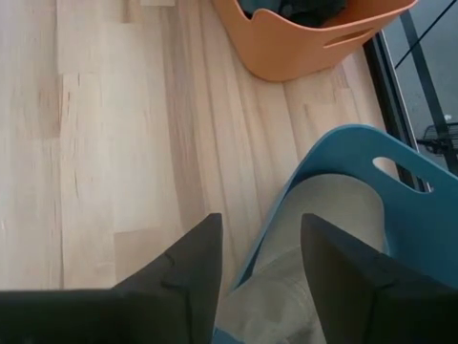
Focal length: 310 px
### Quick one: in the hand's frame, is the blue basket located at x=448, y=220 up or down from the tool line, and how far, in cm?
It's 9 cm down in the gripper's frame.

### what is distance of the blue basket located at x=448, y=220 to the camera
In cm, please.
That's 29 cm.

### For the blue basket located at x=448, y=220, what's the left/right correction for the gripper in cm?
That's 19 cm right.

